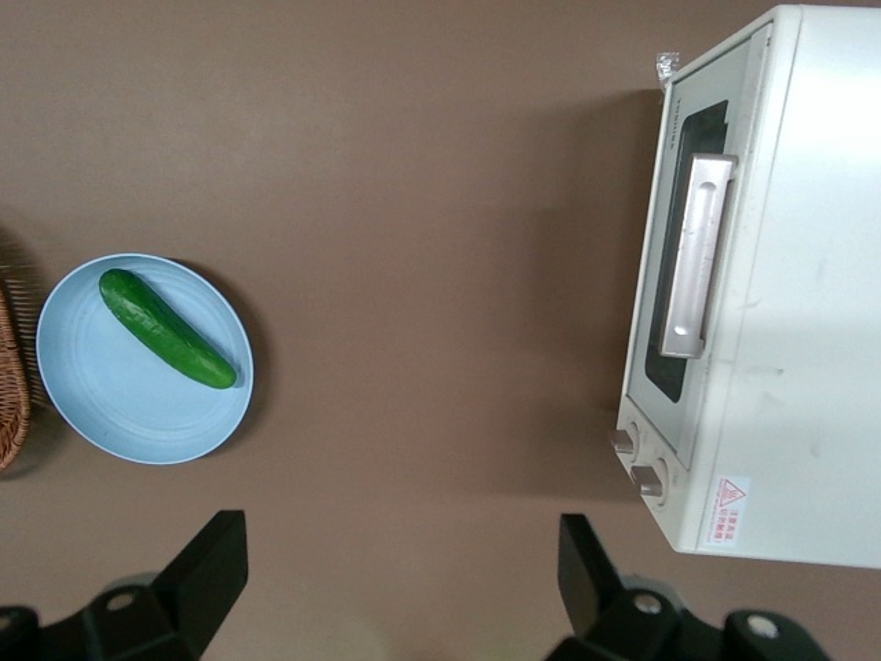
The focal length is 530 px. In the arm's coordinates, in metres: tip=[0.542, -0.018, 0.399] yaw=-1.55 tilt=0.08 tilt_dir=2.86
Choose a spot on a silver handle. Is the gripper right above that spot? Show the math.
Silver handle: at (693, 254)
Going straight down, the gripper lands at: (448, 302)
Gap right in the image ≈ 0.166 m
Gap up in the image ≈ 0.059 m
Image right, in the arm's axes = (cos(yaw), sin(yaw)) = (cos(-1.55), sin(-1.55)) = (0.021, -1.000)
Image up, in the arm's axes = (-sin(yaw), cos(yaw)) = (1.000, 0.021)
Move = gap right * image right + gap up * image up = 0.166 * (0.021, -1.000) + 0.059 * (1.000, 0.021) = (0.062, -0.165) m
New position = tip + move = (0.542, -0.018) + (0.062, -0.165) = (0.604, -0.183) m
Length of the move = sqrt(0.062^2 + (-0.165)^2) = 0.176 m
Lined up (within 0.02 m)? 0.176 >= 0.02, so no
